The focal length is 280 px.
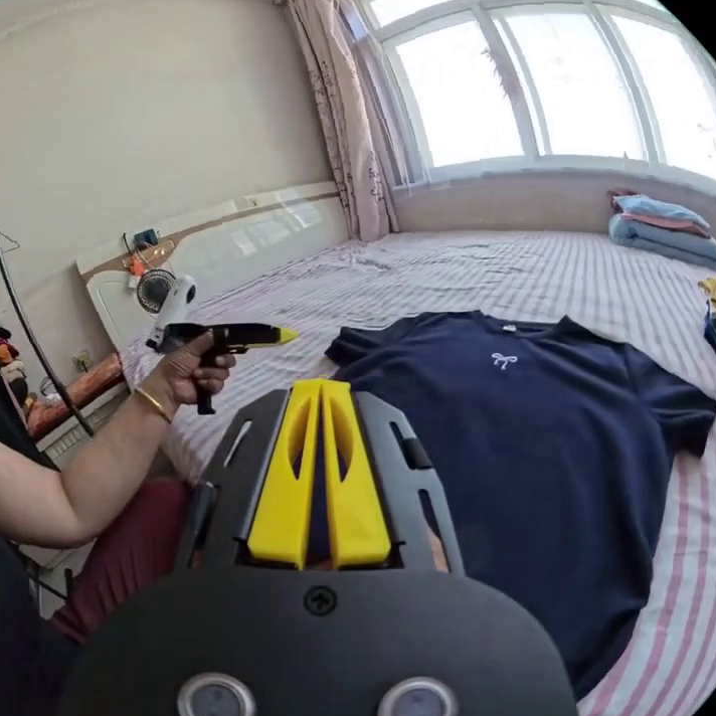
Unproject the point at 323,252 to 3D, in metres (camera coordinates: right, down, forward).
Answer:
(-0.219, -0.708, 1.836)

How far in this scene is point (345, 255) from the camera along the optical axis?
159.3cm

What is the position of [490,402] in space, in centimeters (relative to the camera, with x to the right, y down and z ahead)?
(16.9, 5.3, 33.9)

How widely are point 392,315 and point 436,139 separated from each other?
1.836 meters

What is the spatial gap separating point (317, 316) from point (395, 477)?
2.558 ft

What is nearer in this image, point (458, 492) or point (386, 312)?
point (458, 492)

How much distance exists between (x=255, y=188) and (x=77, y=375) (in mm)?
1500

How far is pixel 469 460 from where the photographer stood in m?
0.272

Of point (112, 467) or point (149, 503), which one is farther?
point (149, 503)

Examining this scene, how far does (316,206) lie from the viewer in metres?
1.859

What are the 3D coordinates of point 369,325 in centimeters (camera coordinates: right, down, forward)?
(2.9, -7.9, 68.3)

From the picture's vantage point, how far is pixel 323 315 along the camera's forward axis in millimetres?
817

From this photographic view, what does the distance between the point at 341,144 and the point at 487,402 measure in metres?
2.135

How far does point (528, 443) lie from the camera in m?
0.270

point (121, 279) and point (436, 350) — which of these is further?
point (121, 279)

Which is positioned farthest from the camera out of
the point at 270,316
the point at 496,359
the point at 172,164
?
the point at 172,164

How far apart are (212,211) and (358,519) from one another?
5.711 feet

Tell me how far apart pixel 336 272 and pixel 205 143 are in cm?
116.8

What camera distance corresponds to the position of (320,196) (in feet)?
6.173

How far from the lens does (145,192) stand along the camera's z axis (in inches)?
42.22

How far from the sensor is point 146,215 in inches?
43.22

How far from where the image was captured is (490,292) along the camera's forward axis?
69.8 cm

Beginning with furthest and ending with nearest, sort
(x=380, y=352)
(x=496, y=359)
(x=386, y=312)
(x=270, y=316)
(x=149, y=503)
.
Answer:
(x=270, y=316) → (x=386, y=312) → (x=380, y=352) → (x=496, y=359) → (x=149, y=503)
